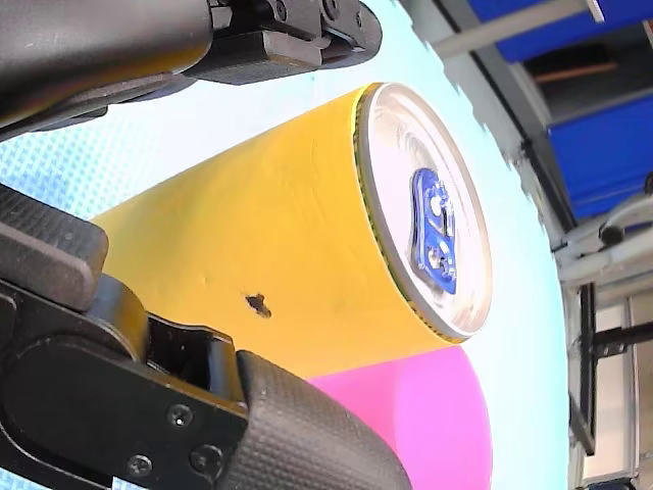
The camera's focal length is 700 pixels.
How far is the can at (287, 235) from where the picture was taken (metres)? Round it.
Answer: Around 0.12m
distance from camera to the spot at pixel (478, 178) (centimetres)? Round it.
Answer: Around 57cm
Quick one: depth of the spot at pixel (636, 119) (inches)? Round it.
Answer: Around 111in
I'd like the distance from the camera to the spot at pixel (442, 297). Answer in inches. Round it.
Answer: Around 5in
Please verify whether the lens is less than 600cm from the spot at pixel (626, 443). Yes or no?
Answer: Yes
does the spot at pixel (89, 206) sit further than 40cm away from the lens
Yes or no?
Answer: No
